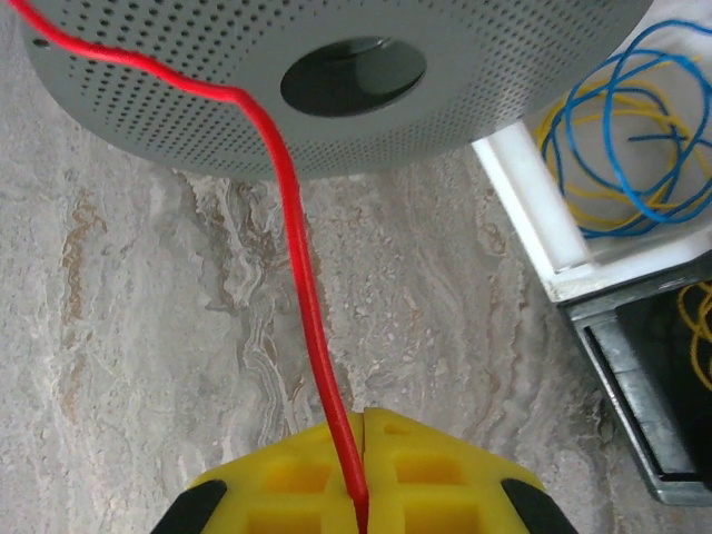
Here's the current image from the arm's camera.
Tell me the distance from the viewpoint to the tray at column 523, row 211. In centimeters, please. ~23.7 centimeters
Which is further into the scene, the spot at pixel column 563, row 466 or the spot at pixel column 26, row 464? the spot at pixel column 563, row 466
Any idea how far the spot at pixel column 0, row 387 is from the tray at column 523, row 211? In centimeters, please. ~29.2 centimeters
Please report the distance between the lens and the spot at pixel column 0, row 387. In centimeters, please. ~22.4 centimeters
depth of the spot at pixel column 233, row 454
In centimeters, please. ~23.5 centimeters
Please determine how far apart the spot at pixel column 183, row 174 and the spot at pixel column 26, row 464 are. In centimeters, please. ~17.2 centimeters
